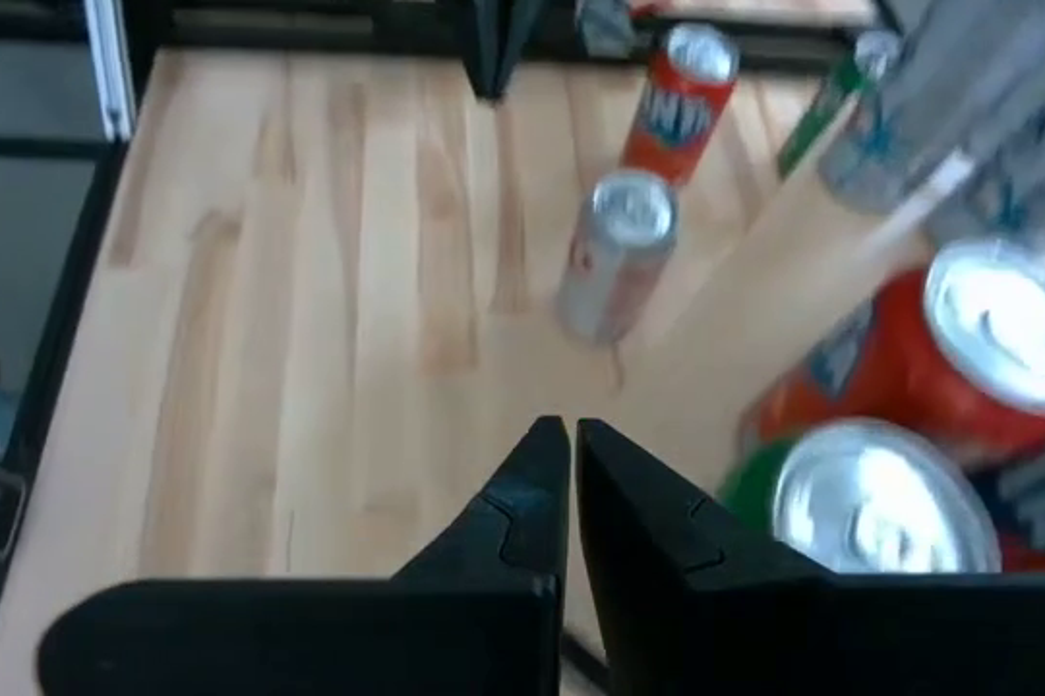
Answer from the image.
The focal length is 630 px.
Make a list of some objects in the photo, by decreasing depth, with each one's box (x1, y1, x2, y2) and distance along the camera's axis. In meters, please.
- green soda can: [776, 29, 902, 178]; 0.482 m
- red soda can: [619, 23, 739, 186]; 0.448 m
- silver soda can: [555, 168, 677, 344]; 0.371 m
- green soda can: [718, 420, 1000, 574]; 0.149 m

